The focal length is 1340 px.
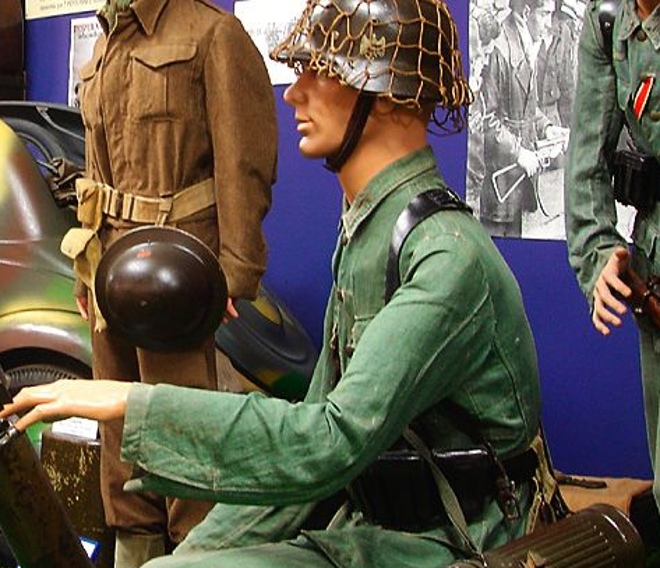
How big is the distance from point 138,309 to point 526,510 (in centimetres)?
108

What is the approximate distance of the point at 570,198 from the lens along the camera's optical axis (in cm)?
307

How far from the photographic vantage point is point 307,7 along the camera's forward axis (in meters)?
2.19

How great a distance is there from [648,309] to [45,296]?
2.25 m

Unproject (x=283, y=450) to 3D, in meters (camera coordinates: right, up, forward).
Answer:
(-0.06, -0.22, 1.80)

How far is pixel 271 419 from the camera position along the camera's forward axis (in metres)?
1.81

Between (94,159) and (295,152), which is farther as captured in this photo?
(295,152)

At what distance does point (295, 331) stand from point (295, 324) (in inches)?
2.2

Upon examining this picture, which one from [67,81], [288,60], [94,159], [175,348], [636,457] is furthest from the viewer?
[67,81]

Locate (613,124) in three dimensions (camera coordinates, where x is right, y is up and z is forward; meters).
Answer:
(0.64, 0.36, 3.03)

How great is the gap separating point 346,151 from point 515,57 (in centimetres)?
287

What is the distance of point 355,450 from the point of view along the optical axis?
5.93 ft

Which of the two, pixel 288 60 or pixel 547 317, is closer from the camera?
pixel 288 60

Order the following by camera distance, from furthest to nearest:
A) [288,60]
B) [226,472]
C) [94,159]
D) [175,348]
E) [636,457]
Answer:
[636,457] → [94,159] → [175,348] → [288,60] → [226,472]

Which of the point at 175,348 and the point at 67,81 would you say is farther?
the point at 67,81

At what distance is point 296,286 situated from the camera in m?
5.82

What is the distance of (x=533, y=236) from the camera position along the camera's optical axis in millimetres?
4847

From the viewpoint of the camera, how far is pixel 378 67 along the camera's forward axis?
209 cm

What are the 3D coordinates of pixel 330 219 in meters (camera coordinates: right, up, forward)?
(0.00, 0.27, 5.69)

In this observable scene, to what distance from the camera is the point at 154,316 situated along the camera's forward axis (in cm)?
284

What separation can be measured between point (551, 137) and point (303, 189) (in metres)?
1.36

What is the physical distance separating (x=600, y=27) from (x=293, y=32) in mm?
1076

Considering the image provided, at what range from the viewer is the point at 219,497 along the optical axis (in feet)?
5.92
